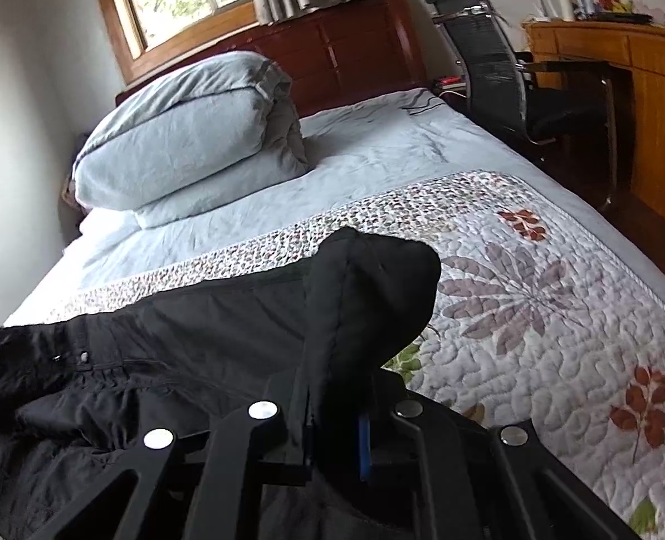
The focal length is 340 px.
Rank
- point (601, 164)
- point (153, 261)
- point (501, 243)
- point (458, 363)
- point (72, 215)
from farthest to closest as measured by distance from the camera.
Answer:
point (72, 215) → point (601, 164) → point (153, 261) → point (501, 243) → point (458, 363)

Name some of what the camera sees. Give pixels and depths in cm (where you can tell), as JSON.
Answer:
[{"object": "office chair", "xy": [501, 61], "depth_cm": 88.5}, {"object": "bed", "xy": [584, 322], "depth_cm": 27.1}, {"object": "dark wooden headboard", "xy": [350, 43], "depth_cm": 154.2}, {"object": "pants", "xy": [201, 322]}, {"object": "wooden desk", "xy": [612, 43]}]

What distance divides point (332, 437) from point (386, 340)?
31mm

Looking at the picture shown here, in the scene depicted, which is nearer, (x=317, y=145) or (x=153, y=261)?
(x=153, y=261)

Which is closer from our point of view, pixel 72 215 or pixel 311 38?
pixel 311 38

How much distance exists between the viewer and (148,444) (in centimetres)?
6.4

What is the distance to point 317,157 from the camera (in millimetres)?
1025

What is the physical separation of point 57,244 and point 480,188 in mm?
2415

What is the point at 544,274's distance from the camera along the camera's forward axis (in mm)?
344

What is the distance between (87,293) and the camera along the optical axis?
82.2 cm

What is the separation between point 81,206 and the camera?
6.078ft

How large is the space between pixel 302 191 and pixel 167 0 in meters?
1.99

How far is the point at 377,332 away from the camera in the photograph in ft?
0.29

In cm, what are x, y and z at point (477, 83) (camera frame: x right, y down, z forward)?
(60.8, -77.4, 119.2)

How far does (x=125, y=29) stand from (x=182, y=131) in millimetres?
1694

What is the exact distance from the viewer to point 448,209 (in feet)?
1.75

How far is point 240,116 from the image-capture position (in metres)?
0.84

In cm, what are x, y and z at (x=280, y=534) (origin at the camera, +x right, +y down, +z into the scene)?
(-4.0, 20.7, 20.7)
